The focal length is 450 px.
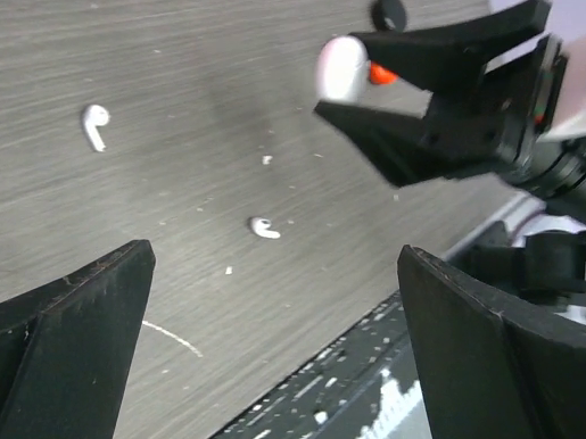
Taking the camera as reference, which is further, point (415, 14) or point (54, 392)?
point (415, 14)

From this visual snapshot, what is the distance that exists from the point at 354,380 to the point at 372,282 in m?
0.10

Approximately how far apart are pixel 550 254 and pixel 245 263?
0.34m

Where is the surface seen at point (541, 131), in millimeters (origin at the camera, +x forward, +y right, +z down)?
(229, 127, -45)

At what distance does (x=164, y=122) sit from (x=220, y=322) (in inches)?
6.65

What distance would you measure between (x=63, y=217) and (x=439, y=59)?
0.27 metres

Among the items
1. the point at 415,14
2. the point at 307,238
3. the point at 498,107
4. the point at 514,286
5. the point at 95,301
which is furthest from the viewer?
the point at 415,14

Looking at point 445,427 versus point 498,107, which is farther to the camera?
point 498,107

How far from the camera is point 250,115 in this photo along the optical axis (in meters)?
0.40

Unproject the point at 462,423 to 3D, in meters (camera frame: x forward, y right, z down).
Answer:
(0.101, 0.037, 0.045)

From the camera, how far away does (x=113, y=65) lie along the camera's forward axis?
12.76 inches

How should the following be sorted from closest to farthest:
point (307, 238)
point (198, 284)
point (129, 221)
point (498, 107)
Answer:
1. point (498, 107)
2. point (129, 221)
3. point (198, 284)
4. point (307, 238)

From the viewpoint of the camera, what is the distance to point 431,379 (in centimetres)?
11.9

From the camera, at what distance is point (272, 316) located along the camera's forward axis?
0.41 meters

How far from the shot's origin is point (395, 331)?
19.94 inches

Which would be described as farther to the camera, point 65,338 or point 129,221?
point 129,221

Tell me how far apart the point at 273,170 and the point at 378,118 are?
16.4cm

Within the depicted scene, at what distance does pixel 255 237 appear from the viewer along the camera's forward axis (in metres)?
0.40

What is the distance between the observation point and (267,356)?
0.40 m

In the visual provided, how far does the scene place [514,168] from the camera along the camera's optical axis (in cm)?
22.5

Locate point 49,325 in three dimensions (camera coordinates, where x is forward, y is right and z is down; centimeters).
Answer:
(8.2, -4.5, 2.0)

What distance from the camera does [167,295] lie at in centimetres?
34.4

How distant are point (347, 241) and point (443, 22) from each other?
1.177ft
